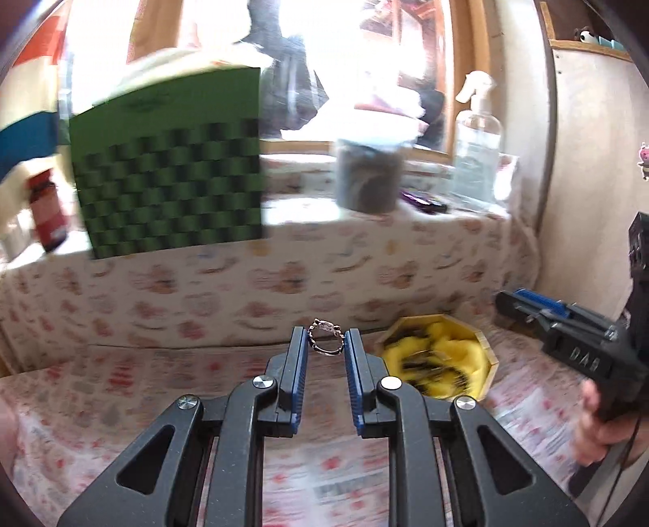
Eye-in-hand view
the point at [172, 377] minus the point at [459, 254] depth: -6 centimetres
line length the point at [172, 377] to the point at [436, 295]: 34 centimetres
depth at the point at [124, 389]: 19 centimetres
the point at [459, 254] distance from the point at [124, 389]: 43 centimetres
